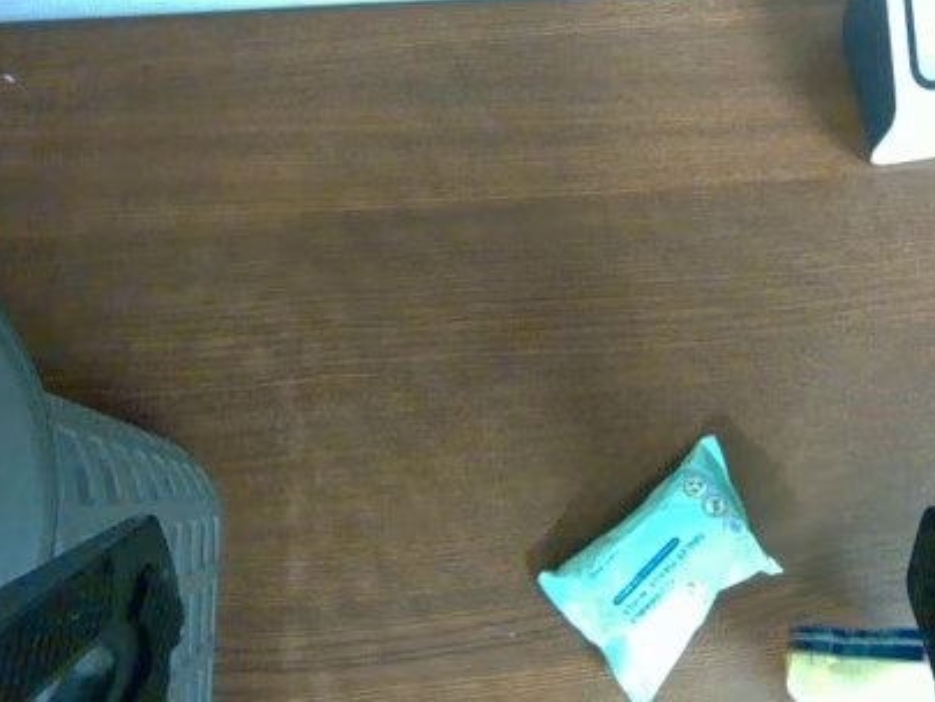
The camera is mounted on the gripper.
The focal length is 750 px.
1. tcp to the teal packet located at (633, 590) along the approach axis, how far
[mm] Use a full sentence.
Looking down the gripper's axis, the fingertips are behind the teal packet located at (633, 590) by 229 millimetres.
2. Which way should you move, and how far in each direction, so you point directly at the teal packet located at (633, 590), in mm? Use a full sentence.
Aligning the claw with the teal packet located at (633, 590) in the gripper's frame takes 47 millimetres right and 261 millimetres down.
